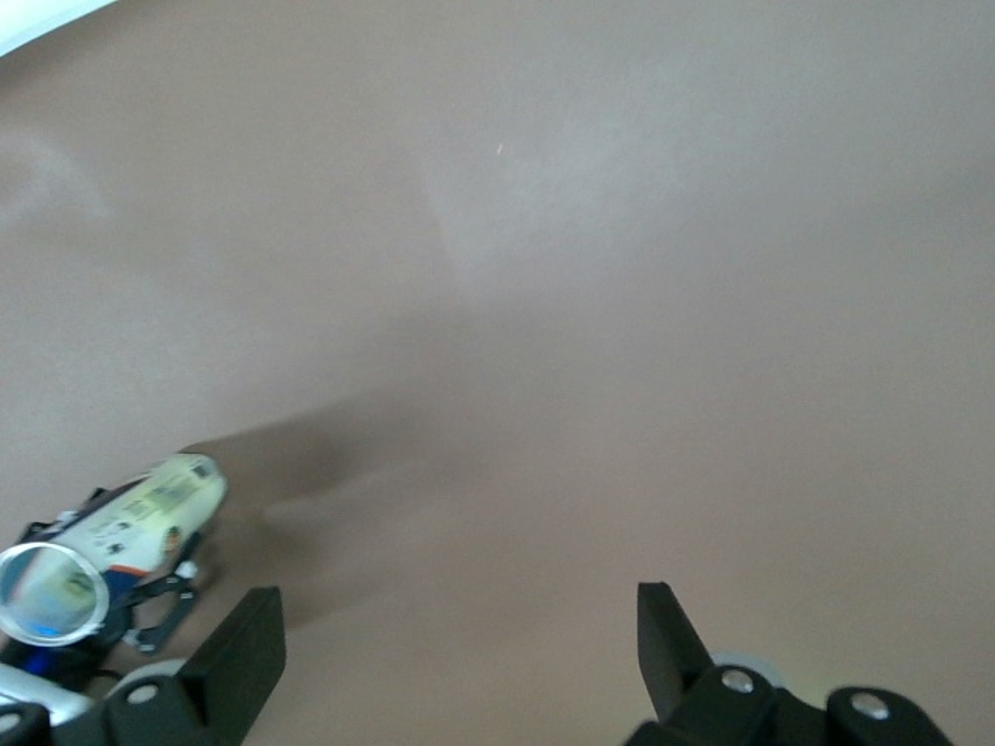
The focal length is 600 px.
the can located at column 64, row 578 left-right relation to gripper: left
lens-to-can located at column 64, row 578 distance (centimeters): 41.5
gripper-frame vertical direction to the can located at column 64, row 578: down
